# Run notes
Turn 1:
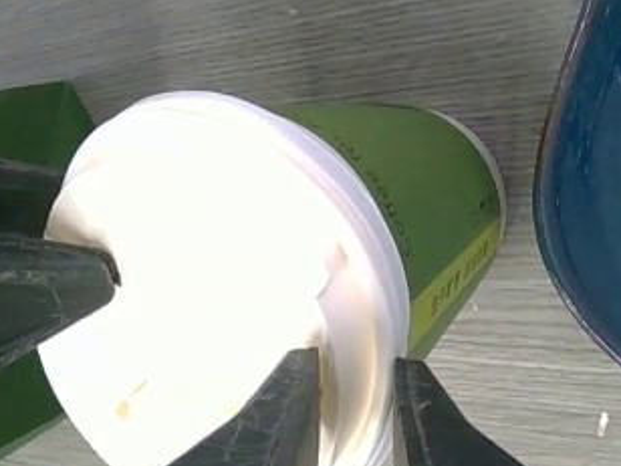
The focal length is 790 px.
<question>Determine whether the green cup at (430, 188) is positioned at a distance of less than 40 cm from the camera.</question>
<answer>Yep</answer>
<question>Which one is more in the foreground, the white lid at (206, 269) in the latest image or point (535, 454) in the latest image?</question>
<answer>white lid at (206, 269) in the latest image</answer>
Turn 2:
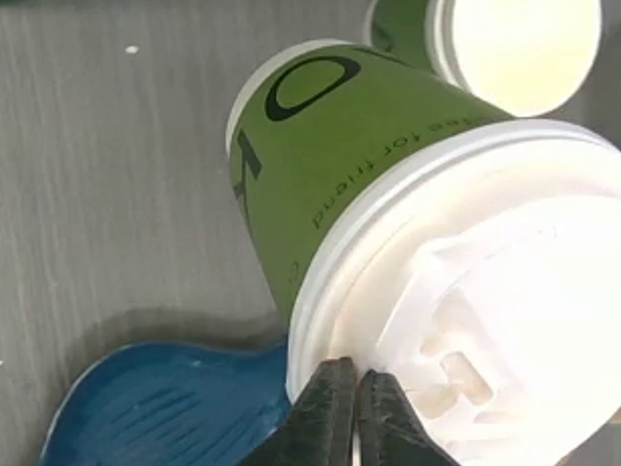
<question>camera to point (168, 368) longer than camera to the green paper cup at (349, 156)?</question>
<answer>Yep</answer>
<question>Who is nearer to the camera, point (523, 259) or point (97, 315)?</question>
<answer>point (523, 259)</answer>
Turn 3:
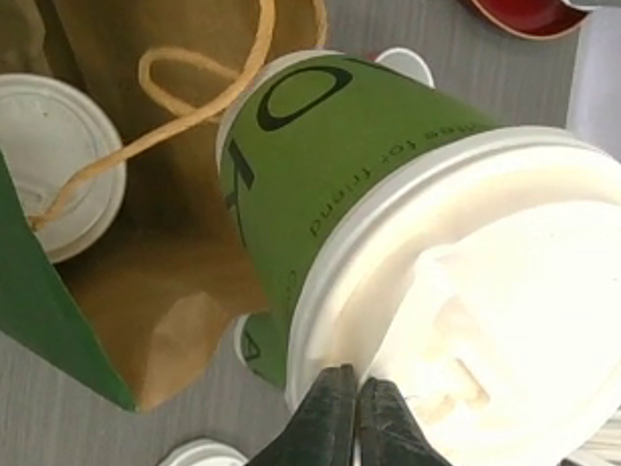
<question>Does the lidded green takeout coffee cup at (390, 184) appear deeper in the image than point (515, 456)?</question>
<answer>Nope</answer>
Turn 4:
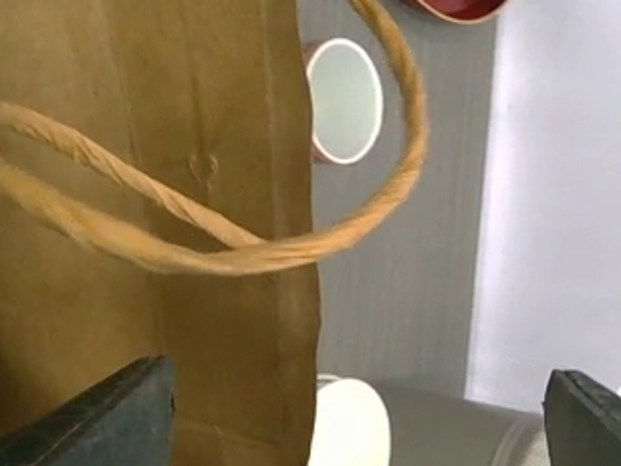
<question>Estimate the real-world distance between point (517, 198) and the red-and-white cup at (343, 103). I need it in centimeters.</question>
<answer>33.5</answer>
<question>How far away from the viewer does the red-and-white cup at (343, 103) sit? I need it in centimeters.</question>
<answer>47.6</answer>
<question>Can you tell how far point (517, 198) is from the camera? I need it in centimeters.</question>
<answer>75.5</answer>
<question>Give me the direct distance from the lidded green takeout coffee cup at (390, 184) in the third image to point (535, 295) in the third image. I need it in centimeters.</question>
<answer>3.8</answer>
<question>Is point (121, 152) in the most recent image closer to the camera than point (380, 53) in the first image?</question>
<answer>Yep</answer>
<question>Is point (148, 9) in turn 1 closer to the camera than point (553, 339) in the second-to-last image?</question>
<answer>Nope</answer>
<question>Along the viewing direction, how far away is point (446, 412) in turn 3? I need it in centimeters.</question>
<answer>16.0</answer>
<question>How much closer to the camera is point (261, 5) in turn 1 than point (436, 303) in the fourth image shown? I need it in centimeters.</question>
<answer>42.3</answer>
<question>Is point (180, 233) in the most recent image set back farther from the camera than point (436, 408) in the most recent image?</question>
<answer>Nope</answer>
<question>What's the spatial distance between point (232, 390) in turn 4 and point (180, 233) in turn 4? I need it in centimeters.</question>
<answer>4.0</answer>
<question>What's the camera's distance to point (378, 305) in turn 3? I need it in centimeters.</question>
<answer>14.3</answer>
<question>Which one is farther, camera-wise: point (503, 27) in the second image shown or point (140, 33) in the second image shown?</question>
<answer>point (140, 33) in the second image shown</answer>
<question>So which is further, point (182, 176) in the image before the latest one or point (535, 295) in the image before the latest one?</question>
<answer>point (182, 176) in the image before the latest one</answer>
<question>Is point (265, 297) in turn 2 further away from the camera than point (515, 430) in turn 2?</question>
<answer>Yep</answer>
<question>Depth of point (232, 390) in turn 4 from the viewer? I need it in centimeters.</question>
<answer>19.3</answer>
